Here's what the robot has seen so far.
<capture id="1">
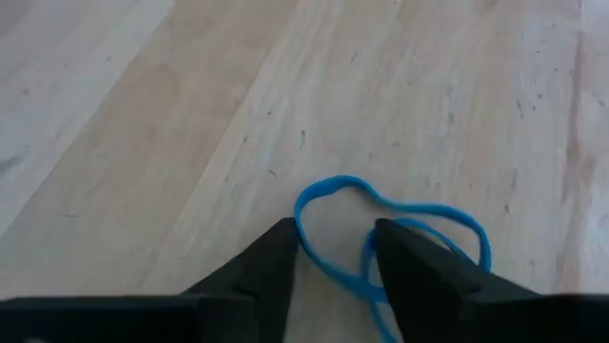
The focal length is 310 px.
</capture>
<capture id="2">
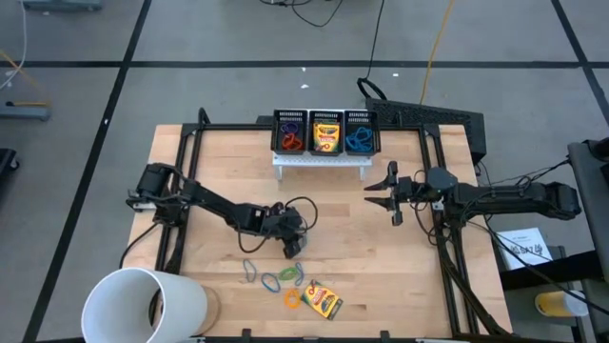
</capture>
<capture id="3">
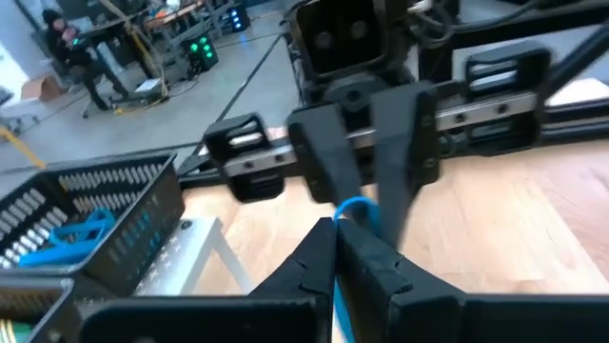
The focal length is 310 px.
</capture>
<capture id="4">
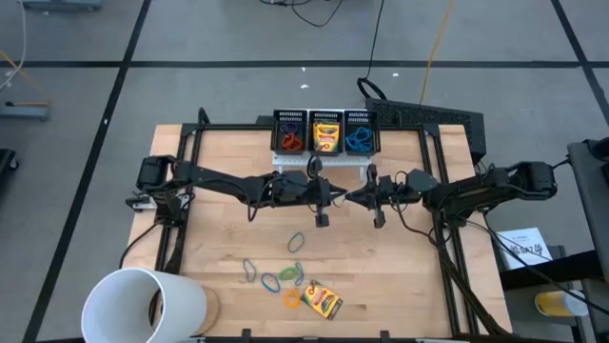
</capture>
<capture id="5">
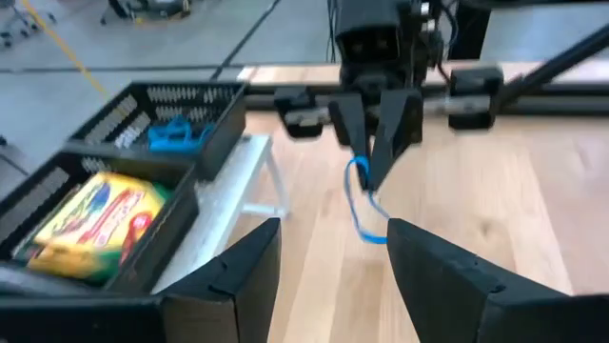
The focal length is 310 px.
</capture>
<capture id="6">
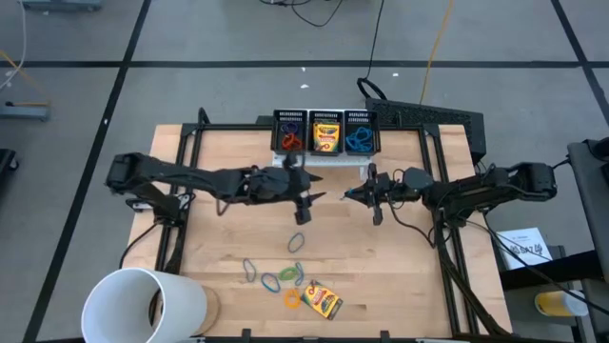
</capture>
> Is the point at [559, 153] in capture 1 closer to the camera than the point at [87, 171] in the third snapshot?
Yes.
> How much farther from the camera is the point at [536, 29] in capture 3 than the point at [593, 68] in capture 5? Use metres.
0.128
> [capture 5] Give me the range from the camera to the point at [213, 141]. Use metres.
0.271
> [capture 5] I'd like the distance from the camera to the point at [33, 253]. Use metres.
0.231
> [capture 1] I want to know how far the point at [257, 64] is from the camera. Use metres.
0.115
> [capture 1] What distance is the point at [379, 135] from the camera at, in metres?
0.115
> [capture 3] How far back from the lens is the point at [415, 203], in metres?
0.393
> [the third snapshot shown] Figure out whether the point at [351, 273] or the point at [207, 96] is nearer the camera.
point at [351, 273]
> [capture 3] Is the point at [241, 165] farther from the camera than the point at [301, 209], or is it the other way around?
point at [301, 209]
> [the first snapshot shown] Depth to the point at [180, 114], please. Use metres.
0.107
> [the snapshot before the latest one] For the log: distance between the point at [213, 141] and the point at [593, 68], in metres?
0.652
